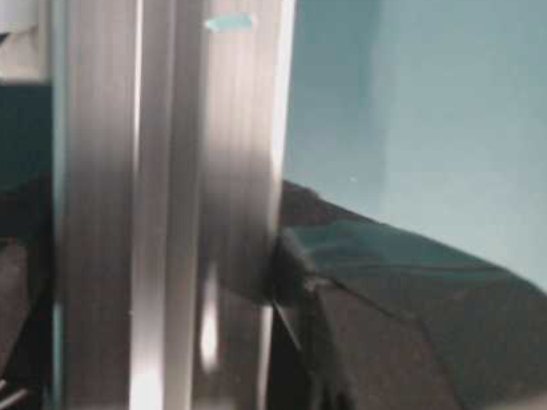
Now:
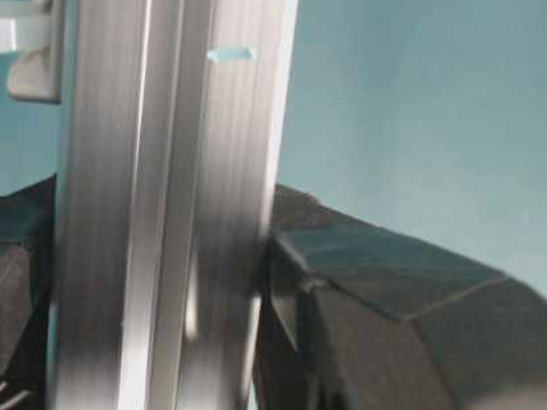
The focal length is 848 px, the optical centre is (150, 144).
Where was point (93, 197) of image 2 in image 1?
moved
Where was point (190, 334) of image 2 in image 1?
moved
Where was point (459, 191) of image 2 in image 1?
out of view
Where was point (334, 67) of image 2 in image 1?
[471, 48]
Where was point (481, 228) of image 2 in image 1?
out of view
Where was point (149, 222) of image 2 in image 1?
moved
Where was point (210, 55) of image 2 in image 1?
moved
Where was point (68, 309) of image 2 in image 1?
moved
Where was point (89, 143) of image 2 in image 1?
moved
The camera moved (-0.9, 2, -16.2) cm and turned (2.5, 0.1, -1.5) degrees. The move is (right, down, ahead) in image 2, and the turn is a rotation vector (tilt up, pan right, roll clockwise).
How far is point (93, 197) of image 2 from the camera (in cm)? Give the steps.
In image 1: it moved, so can't triangulate
Depth by eye ≈ 11.8 cm
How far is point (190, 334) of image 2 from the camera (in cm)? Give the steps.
In image 1: it moved, so can't triangulate
Depth by eye ≈ 12.2 cm
